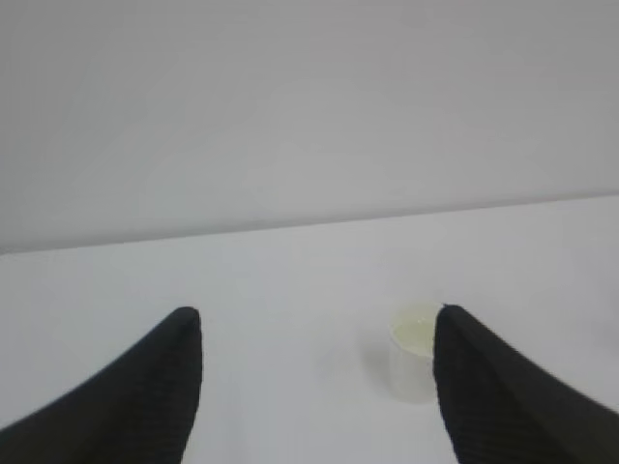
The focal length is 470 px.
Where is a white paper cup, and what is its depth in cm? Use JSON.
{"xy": [413, 324], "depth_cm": 49.2}
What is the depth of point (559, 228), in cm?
73.6
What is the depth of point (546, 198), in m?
0.825
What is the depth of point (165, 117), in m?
0.654
